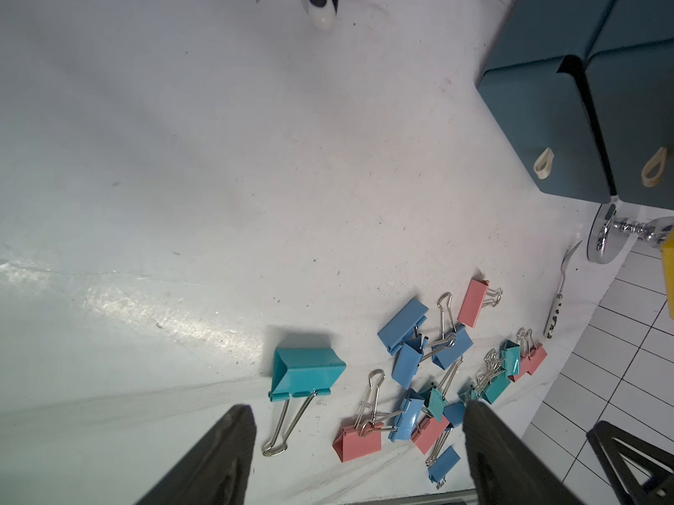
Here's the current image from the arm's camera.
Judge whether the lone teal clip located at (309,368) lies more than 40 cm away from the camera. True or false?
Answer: false
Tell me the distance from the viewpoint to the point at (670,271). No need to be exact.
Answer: The distance between the lens and the point at (670,271) is 14 cm.
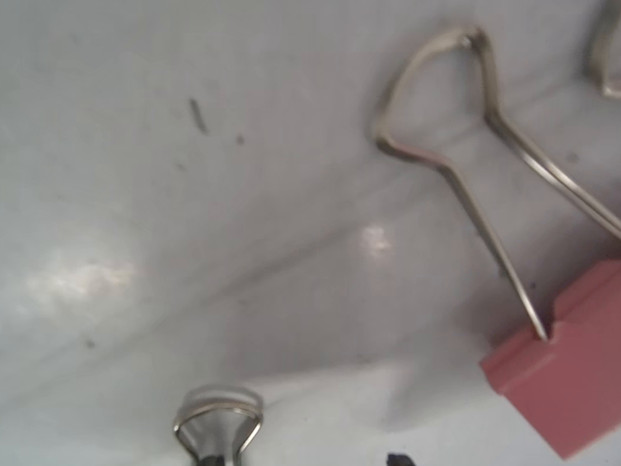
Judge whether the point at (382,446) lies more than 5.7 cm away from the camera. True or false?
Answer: true
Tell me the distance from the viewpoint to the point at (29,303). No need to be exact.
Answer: The distance between the lens and the point at (29,303) is 7 cm.
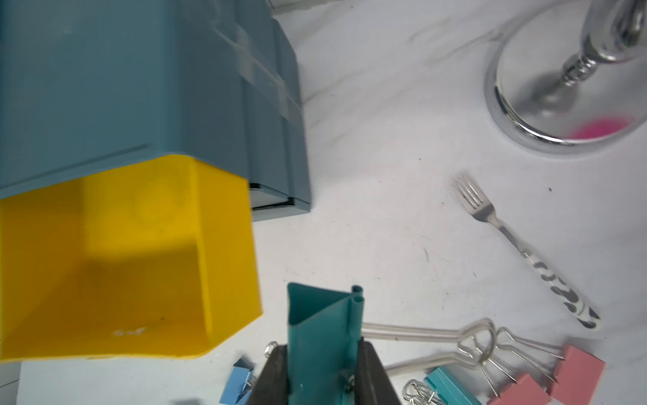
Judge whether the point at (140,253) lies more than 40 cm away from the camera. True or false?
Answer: false
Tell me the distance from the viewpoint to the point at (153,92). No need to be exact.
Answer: The distance between the lens and the point at (153,92) is 14 cm.
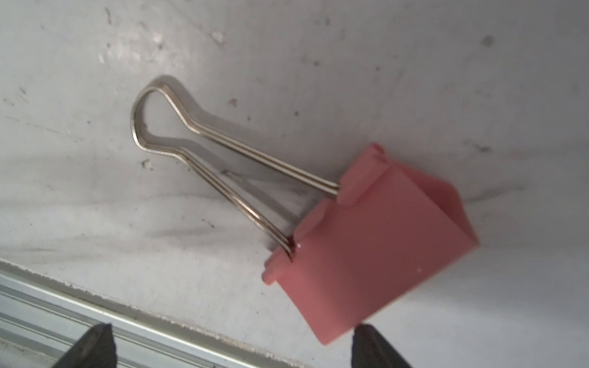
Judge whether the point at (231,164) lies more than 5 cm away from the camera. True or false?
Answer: true
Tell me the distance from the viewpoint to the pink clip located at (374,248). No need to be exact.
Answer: The distance between the lens and the pink clip located at (374,248) is 8 cm.
